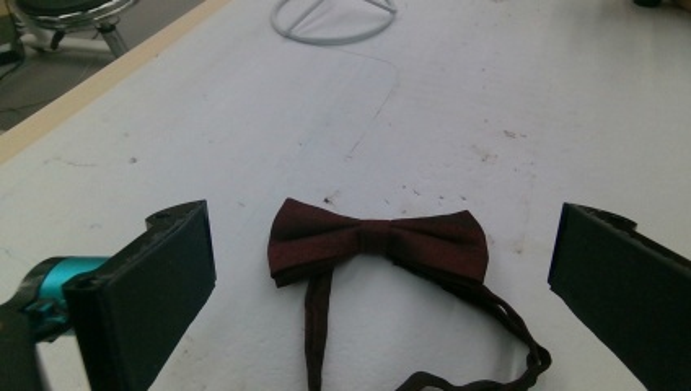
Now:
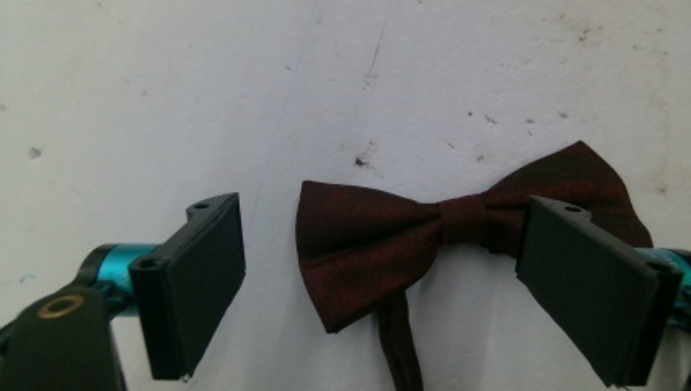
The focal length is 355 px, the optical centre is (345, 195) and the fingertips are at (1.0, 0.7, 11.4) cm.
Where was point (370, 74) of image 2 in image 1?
[348, 155]
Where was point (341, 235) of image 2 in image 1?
[298, 227]
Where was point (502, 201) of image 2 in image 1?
[402, 225]
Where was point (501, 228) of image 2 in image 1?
[397, 238]
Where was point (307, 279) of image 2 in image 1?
[269, 250]
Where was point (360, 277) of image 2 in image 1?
[302, 250]
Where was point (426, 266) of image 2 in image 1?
[345, 255]
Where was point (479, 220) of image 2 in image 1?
[383, 231]
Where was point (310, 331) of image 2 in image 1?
[264, 289]
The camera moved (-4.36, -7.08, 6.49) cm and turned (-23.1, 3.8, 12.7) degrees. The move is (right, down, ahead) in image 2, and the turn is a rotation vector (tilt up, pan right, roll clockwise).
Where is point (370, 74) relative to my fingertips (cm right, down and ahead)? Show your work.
Match in image 1: (348, 155)
Lens distortion: small
Without the rotation = (348, 155) rotated by (23.1, -3.8, -12.7) degrees = (295, -2)
Parallax in y = -2 - 74 = -76 px
Pixels from centre = -2 - 195 = -197 px
Depth = (focal length × move down - pixels from centre × move ahead) / parallax = (355 × (-7.08) - (-197) × 6.49) / (-76) = (-2513.4 - (-1278.53)) / (-76) = -1234.87 / (-76) = 16.2 cm
Right of the camera = (x - centre x) × depth / focal length = (370 - 345) × 16.2 / 355 = 1.1 cm
Down from the camera = (y - centre y) × depth / focal length = (74 - 195) × 16.2 / 355 = -5.5 cm
From the fingertips = (right, down, depth) - fingertips = (1.1, -5.5, 16.2) - (1.0, 0.7, 11.4) = (0.1, -6.2, 4.8) cm
Is that point where the fingertips would close? no
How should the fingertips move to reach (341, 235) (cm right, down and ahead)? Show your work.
Match in image 1: (298, 227)
Lens distortion: small
Without the rotation = (298, 227) rotated by (23.1, -3.8, -12.7) degrees = (263, 94)
Parallax in y = 94 - 235 = -141 px
Pixels from centre = 94 - 195 = -101 px
Depth = (focal length × move down - pixels from centre × move ahead) / parallax = (355 × (-7.08) - (-101) × 6.49) / (-141) = (-2513.4 - (-655.49)) / (-141) = -1857.91 / (-141) = 13.2 cm
Right of the camera = (x - centre x) × depth / focal length = (341 - 345) × 13.2 / 355 = -0.1 cm
Down from the camera = (y - centre y) × depth / focal length = (235 - 195) × 13.2 / 355 = 1.5 cm
From the fingertips = (right, down, depth) - fingertips = (-0.1, 1.5, 13.2) - (1.0, 0.7, 11.4) = (-1.1, 0.8, 1.8) cm
Is that point where the fingertips would close? no
